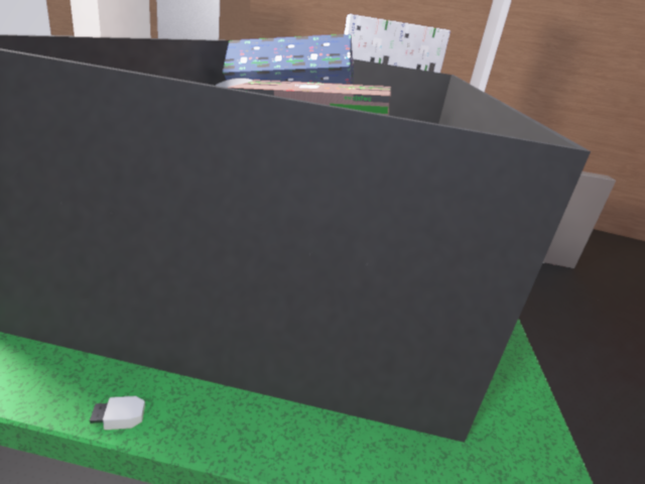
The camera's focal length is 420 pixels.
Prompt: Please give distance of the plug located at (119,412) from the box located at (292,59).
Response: 52cm

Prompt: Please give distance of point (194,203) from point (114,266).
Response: 8cm

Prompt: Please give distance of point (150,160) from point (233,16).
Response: 242cm

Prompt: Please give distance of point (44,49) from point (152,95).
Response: 19cm

